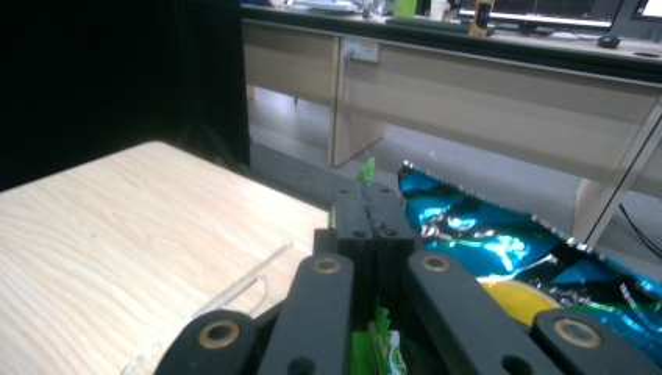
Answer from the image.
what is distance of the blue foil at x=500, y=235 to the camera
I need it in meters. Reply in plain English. Roughly 0.136 metres from the viewpoint.
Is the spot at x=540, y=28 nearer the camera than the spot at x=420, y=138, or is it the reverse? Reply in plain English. The spot at x=540, y=28 is nearer the lens.
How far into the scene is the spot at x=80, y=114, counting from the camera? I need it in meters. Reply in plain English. Estimated at 1.180 metres.
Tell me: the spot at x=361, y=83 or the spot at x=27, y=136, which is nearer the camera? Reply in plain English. The spot at x=27, y=136 is closer to the camera.
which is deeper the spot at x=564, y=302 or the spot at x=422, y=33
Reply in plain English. The spot at x=422, y=33 is deeper.
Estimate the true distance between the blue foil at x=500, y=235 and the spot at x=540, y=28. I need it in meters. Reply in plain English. Best guess: 1.629 metres.
